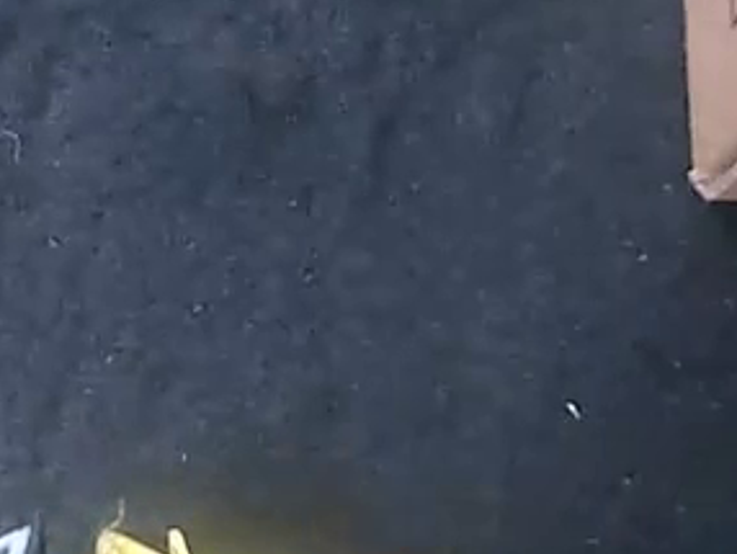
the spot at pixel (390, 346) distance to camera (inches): 6.1
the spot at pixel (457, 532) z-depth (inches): 5.9
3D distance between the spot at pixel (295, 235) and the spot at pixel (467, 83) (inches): 1.2
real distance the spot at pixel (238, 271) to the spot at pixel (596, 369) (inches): 1.9
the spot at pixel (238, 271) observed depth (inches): 6.2
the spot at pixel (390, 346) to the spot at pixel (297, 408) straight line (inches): 0.6
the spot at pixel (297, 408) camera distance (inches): 6.0
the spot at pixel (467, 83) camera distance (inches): 6.5
